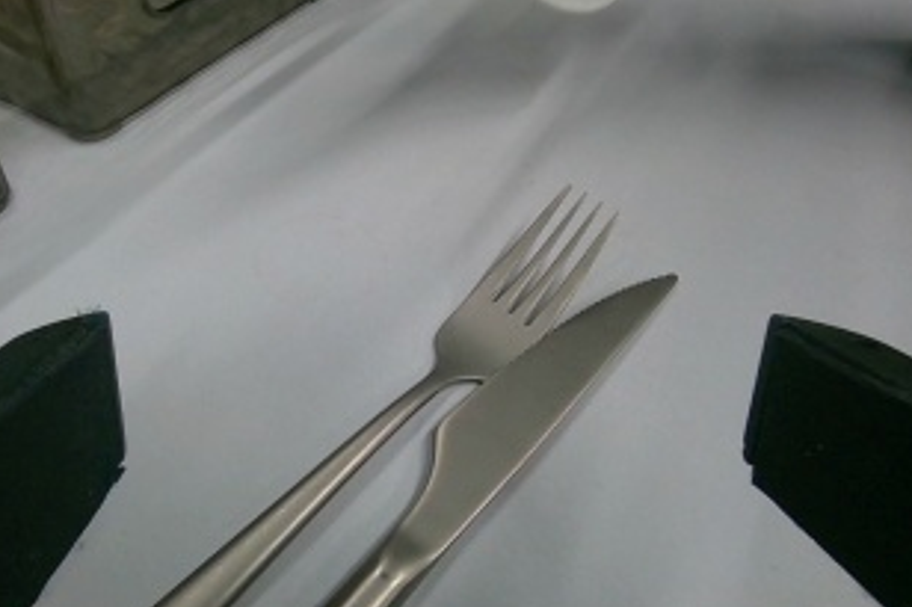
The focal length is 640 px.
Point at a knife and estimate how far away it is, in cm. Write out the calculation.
Position in the image: (493, 433)
Endpoints: (440, 423), (507, 482)
Size in pixels = sqrt((507 - 440)^2 + (482 - 423)^2) = 89 px
True size ≈ 2.0 cm
Depth = focal length * true size / size in pixels = 640 * 2.0 / 89 = 14.4 cm
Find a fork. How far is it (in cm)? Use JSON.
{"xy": [498, 321], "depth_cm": 18.0}
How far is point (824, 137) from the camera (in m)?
0.259
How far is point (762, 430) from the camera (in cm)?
7.9
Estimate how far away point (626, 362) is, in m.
0.174
